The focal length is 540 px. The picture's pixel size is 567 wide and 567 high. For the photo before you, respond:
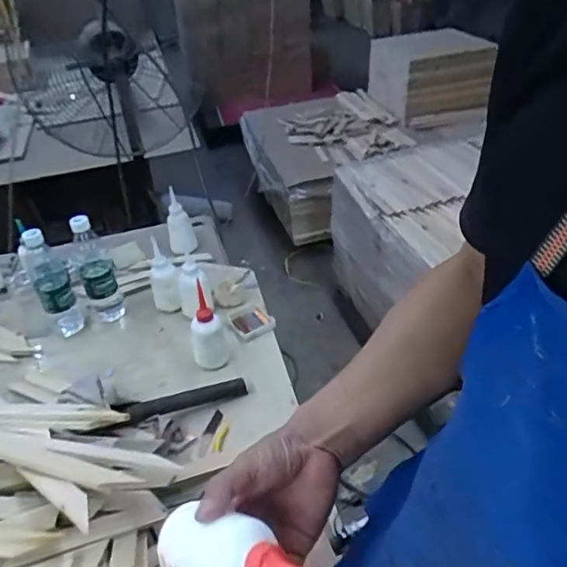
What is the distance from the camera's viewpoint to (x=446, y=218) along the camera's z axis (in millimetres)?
1542

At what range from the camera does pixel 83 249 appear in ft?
3.83

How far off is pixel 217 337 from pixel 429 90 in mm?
1869

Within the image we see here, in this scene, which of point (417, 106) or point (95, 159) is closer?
point (95, 159)

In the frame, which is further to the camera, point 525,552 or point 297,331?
point 297,331

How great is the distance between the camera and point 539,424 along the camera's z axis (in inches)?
9.99

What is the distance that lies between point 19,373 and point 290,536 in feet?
2.35

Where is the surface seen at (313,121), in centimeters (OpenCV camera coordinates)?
(13.1, -71.0, 238.3)

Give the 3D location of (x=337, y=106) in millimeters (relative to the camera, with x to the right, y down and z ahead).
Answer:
(242, -797, 2440)

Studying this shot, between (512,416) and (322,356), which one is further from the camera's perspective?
(322,356)

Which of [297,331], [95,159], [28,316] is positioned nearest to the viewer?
[28,316]

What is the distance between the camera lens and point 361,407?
48.3 centimetres

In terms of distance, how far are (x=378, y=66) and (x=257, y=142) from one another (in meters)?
0.64

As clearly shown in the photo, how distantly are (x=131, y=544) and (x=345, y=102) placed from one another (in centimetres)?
217.7

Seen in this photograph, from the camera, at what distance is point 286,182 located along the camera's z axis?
2.36m

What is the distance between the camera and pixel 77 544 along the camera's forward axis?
0.62 meters

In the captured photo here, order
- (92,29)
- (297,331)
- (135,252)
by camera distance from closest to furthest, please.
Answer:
(135,252) → (92,29) → (297,331)

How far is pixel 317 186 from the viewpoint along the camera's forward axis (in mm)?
2144

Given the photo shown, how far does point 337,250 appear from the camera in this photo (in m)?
2.02

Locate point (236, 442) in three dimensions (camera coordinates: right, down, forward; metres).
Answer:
(-0.072, 0.243, 0.832)

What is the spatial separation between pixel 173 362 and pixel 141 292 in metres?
0.23

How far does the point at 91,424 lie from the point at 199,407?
0.696 feet

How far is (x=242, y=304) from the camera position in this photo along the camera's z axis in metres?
1.09
